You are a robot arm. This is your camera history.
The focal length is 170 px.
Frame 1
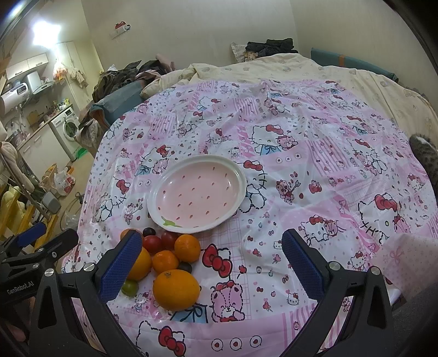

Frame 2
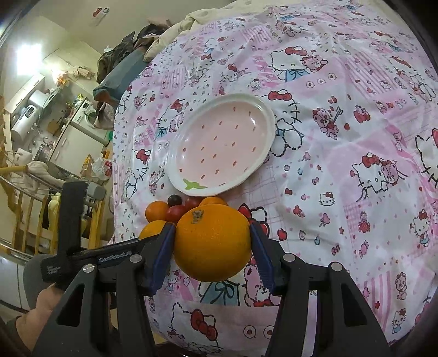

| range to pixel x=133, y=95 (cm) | 48.9 |
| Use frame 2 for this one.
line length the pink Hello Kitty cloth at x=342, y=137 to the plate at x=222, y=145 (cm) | 19.3 |
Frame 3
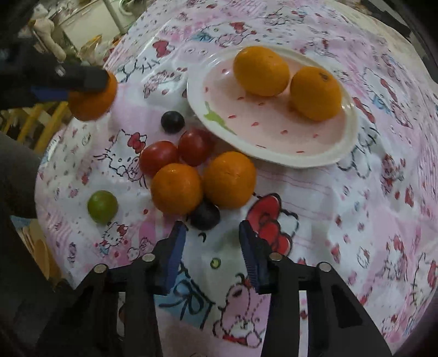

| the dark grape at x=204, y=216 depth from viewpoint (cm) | 12.6 |
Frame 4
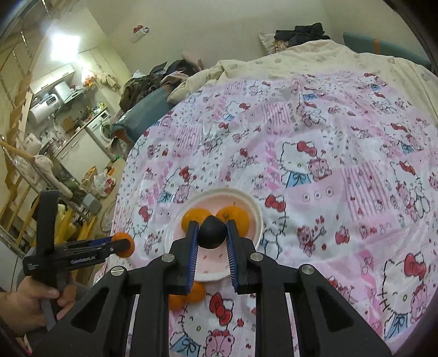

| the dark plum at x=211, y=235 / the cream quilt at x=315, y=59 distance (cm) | 114.9 |
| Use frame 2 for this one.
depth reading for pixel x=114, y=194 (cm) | 45.7 |
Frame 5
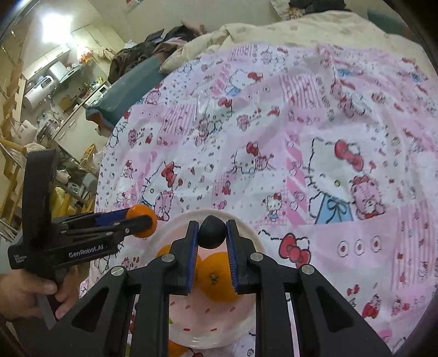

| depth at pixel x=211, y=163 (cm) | 28.5 |
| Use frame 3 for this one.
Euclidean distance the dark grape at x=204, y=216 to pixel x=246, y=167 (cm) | 4.8 |
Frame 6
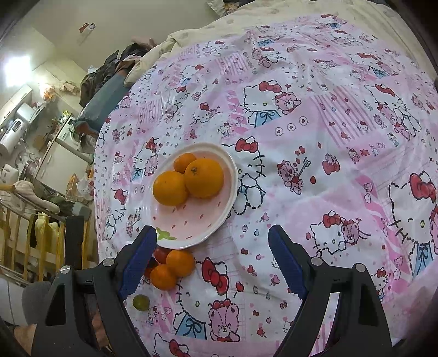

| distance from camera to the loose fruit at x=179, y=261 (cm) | 21.6 |
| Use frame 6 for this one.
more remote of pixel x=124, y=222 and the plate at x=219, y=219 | pixel x=124, y=222 |
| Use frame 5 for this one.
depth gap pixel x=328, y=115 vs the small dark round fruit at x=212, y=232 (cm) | 12.0 |
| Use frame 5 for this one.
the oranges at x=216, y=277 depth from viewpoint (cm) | 15.5 |
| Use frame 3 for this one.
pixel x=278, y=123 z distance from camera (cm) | 16.1 |
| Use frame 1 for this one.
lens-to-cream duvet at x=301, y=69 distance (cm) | 82.5 |
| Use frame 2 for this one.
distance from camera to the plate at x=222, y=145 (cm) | 28.1 |
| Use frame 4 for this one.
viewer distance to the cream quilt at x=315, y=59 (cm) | 67.4 |
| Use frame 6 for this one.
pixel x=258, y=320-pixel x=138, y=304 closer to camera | pixel x=258, y=320 |
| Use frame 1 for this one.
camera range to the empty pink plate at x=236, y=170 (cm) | 34.4 |
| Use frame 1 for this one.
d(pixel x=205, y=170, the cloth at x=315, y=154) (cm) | 25.3 |
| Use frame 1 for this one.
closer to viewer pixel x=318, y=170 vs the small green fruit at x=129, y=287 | small green fruit at x=129, y=287 |
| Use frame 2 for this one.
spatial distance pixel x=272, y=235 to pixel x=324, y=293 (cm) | 12.2 |
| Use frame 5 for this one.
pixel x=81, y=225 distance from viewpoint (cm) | 16.1 |
